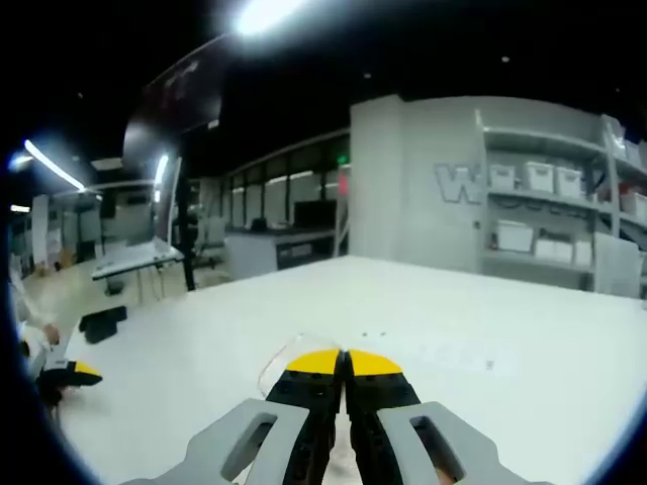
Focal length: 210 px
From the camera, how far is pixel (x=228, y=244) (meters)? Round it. About 2.61 meters from the camera.
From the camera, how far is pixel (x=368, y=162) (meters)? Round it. About 2.84 meters from the camera.
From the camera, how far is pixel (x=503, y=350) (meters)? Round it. About 0.27 meters from the camera.
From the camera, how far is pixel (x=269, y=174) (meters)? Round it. About 4.33 meters from the camera.
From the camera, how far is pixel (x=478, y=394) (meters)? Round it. About 0.19 meters from the camera.
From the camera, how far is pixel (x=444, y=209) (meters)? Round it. About 2.34 meters from the camera.
